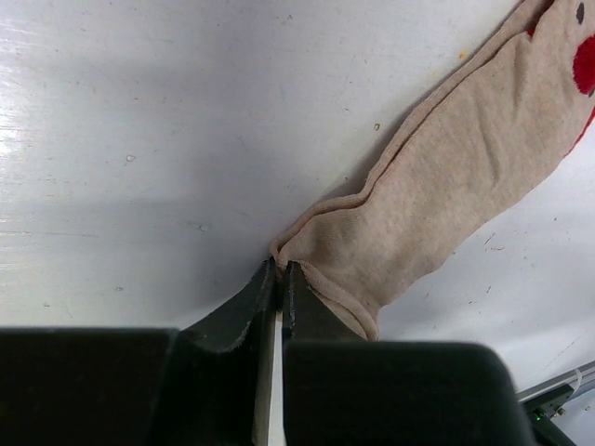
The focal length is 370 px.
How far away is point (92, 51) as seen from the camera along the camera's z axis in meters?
0.09

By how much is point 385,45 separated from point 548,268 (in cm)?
24.2

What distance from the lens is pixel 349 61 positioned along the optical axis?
12.1 centimetres

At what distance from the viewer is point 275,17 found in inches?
4.12

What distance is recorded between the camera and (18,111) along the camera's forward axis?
0.296ft

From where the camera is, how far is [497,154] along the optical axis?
150mm

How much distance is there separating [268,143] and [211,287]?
0.202ft

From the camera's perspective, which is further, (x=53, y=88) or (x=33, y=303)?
(x=33, y=303)

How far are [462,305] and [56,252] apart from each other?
0.772 ft

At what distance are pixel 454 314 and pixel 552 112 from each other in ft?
0.47

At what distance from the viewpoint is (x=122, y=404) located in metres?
0.03

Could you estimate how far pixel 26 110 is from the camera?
0.09 meters

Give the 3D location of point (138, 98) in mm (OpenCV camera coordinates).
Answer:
(-44, -35, 100)

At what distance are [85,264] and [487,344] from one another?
306 mm

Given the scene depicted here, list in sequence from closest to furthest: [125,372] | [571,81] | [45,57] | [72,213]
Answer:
1. [125,372]
2. [45,57]
3. [72,213]
4. [571,81]

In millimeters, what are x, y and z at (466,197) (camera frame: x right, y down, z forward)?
(75, -12, 159)

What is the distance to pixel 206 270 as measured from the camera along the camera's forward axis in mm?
140

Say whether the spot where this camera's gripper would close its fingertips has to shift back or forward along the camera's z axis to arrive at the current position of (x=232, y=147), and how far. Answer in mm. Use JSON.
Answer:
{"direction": "back", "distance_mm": 30}

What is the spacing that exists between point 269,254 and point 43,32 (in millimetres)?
99

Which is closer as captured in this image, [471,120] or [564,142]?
[471,120]

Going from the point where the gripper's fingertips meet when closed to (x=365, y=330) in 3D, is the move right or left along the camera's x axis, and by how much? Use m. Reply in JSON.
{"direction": "right", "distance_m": 0.038}

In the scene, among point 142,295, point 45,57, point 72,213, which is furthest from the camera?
point 142,295

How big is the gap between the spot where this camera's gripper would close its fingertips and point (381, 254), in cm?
4.6

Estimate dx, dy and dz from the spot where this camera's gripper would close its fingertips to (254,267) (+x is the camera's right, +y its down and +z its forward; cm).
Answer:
(-1.1, -0.1, 0.0)

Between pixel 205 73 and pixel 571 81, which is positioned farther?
pixel 571 81

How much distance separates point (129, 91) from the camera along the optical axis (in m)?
0.10

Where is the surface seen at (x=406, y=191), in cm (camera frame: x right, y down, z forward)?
(4.5, -1.4, 14.9)
